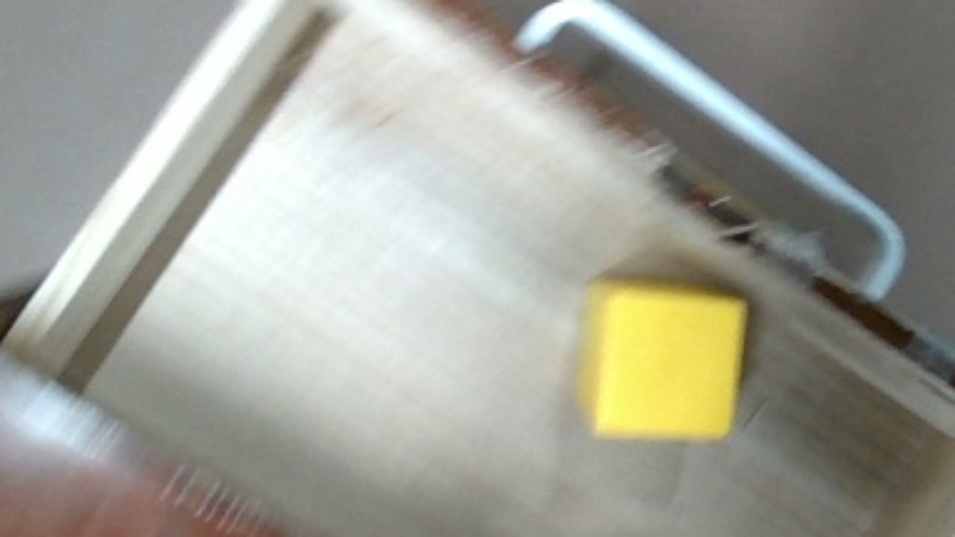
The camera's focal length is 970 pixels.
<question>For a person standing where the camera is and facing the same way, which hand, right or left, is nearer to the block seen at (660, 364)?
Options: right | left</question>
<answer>right</answer>
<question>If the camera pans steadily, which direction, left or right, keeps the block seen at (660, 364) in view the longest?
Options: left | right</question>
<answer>right</answer>
